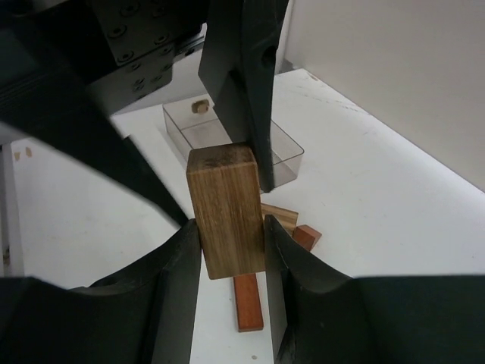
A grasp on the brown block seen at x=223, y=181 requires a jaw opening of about 3.0 centimetres.
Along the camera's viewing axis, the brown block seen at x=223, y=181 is 13.1 centimetres out.
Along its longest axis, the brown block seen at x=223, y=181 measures 6.4 centimetres.
